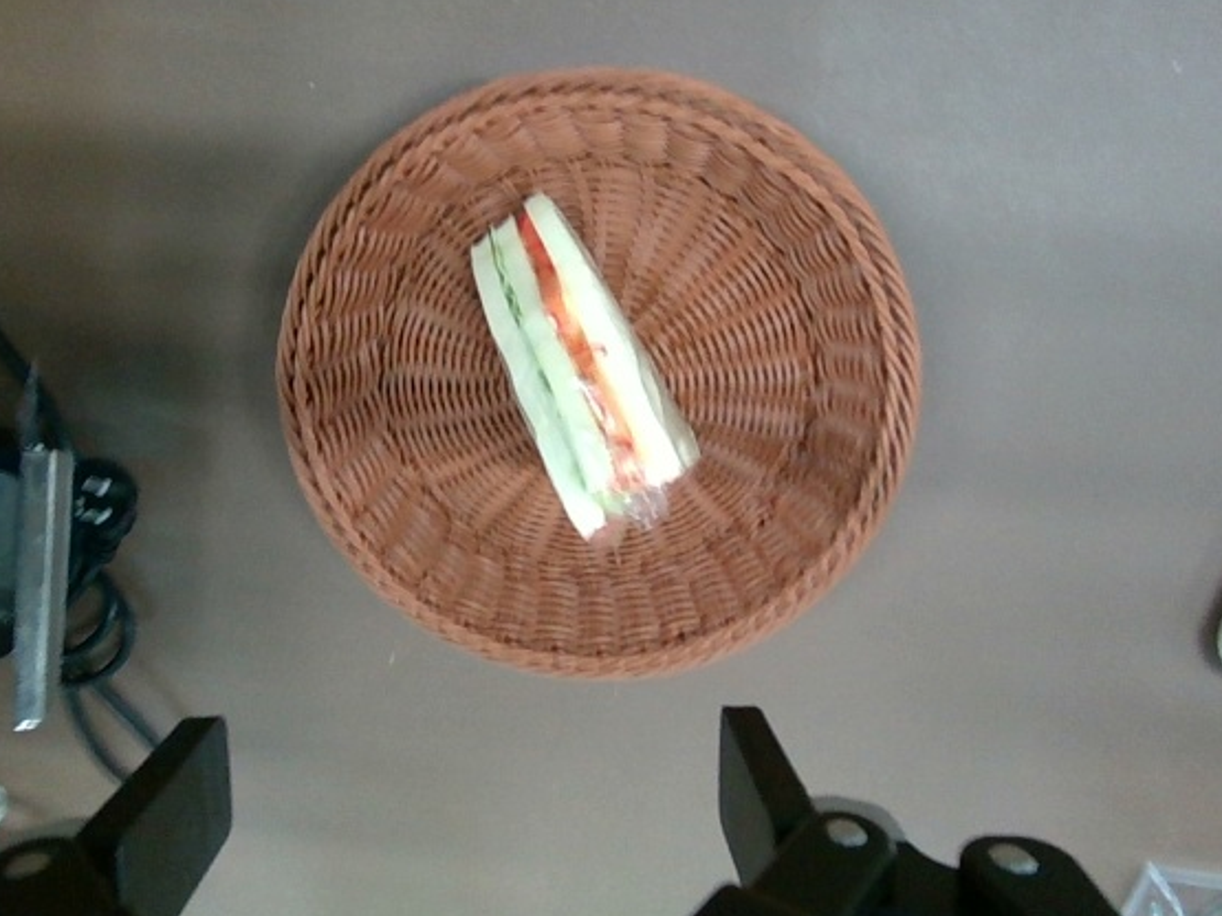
Q: What's the camera depth reading for the sandwich?
A: About 344 mm.
Q: Where in the image do you see the basket, and how far from the camera (in millimeters)?
A: (371, 487), 431 mm
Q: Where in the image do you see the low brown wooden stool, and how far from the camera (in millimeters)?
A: Low brown wooden stool not found.
